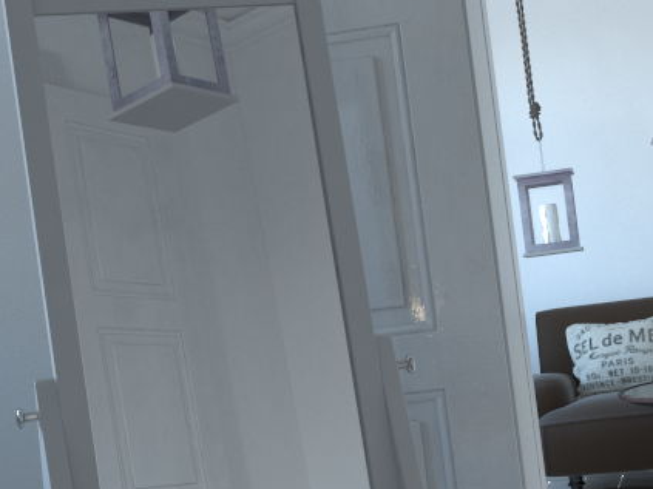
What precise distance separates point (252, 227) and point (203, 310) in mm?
151

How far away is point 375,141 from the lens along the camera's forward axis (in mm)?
2688

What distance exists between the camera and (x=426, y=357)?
2660 millimetres

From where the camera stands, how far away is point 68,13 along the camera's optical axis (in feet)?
6.68

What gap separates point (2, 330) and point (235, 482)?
1208mm

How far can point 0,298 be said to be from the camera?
3035 mm

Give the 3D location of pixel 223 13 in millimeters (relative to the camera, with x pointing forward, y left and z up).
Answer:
(2119, 159, 355)

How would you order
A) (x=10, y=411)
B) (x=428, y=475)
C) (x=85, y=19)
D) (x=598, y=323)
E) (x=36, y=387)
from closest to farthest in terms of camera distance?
1. (x=36, y=387)
2. (x=85, y=19)
3. (x=428, y=475)
4. (x=10, y=411)
5. (x=598, y=323)

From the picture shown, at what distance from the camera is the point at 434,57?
2.68 m

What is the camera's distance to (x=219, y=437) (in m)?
1.99

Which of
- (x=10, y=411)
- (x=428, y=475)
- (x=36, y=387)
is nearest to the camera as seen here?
(x=36, y=387)

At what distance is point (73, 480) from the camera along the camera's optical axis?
190 centimetres

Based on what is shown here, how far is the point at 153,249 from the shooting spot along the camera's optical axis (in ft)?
6.60

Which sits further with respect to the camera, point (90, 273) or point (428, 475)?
point (428, 475)

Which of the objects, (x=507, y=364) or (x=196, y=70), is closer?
(x=196, y=70)

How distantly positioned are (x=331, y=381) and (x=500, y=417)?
0.67 metres

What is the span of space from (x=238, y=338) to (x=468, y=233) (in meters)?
0.77

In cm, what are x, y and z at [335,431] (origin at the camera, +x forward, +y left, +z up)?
(205, -1, -28)

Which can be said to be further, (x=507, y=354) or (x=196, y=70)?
(x=507, y=354)

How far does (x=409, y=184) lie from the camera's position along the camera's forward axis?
2.68m

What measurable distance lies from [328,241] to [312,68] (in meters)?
0.27

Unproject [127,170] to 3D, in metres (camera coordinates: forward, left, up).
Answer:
(2.02, 0.29, 0.11)

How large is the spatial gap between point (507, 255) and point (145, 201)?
106 cm
